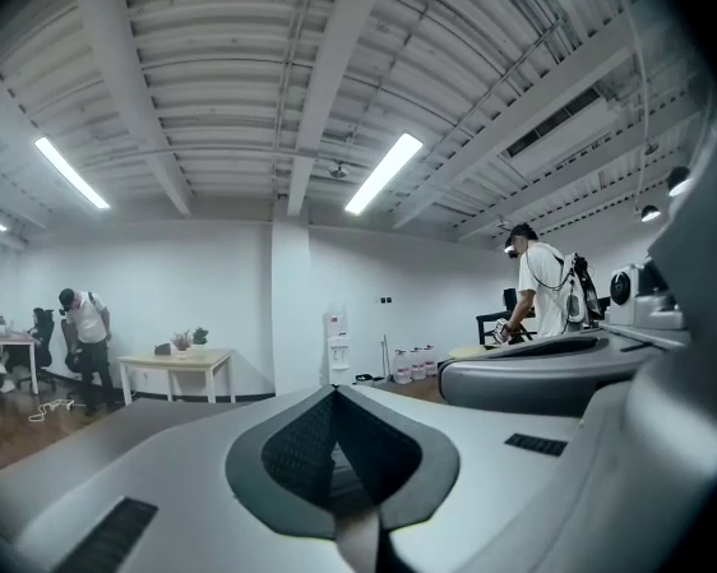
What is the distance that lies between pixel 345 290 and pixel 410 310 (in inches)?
53.38

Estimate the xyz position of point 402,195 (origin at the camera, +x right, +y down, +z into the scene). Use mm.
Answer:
(802, -1599, 3217)

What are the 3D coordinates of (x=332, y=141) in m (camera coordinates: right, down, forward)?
(-0.263, -1.686, 1.892)

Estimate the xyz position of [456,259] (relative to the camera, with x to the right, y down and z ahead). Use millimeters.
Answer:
(2398, -649, 4502)

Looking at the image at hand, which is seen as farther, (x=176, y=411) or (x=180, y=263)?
(x=180, y=263)

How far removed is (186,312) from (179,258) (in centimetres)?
81.1

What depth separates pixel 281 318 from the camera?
2.435 metres

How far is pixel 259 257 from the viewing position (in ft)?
8.665

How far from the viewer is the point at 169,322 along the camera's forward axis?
1913 millimetres

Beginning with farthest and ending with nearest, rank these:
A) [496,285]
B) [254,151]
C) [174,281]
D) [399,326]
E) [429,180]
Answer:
[496,285] > [399,326] > [429,180] > [174,281] > [254,151]

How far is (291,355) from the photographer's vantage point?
2408mm

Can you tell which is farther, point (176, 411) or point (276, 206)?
point (276, 206)

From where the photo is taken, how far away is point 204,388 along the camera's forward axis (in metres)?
2.004

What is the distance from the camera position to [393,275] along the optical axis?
11.892ft

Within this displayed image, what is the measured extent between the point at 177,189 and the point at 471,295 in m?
6.022

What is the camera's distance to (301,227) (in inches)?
110.30

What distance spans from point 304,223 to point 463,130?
8.387 feet

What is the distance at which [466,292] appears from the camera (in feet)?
14.556

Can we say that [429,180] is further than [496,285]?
No

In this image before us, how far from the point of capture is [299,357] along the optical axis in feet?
8.038

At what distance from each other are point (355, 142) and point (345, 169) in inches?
23.83

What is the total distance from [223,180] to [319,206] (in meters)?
1.602

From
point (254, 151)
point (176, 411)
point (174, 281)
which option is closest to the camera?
point (176, 411)
